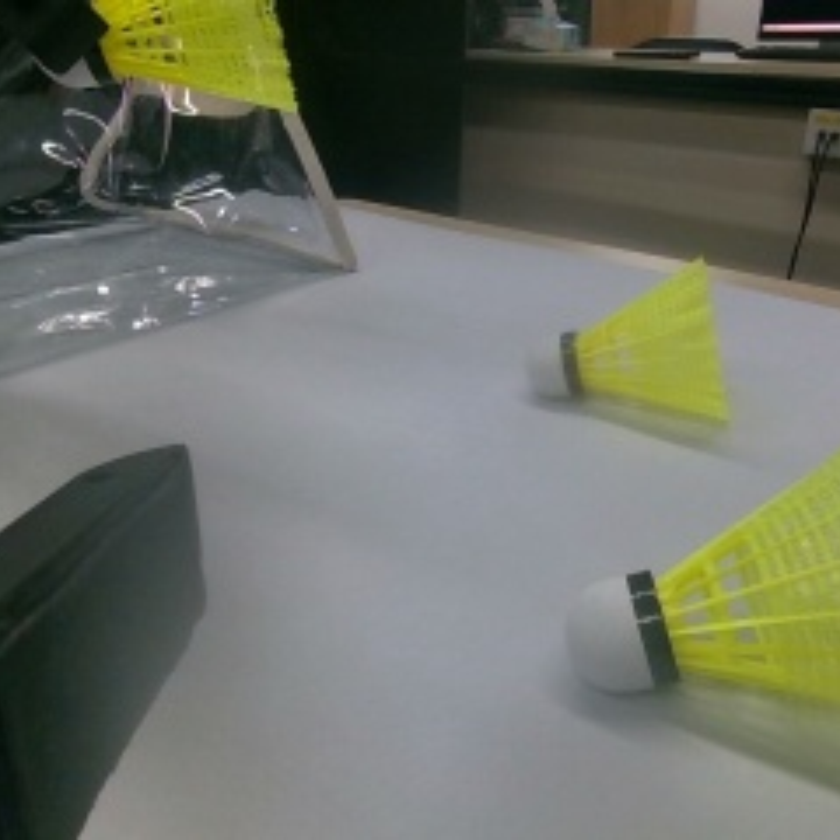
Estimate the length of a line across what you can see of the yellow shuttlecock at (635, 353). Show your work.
Real size ≈ 7.8 cm
Edges: (528, 371), (715, 340)
Size in pixels = √((715 − 528)² + (371 − 340)²) = 190 px
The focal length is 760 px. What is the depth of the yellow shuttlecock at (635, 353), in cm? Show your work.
Distance = focal length × real size / size in pixels = 760 × 7.8 / 190 = 31.2 cm
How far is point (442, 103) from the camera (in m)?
1.20
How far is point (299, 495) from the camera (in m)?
0.26
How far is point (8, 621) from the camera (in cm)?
5.5
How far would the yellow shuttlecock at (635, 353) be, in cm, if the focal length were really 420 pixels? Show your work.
Distance = focal length × real size / size in pixels = 420 × 7.8 / 190 = 17.2 cm
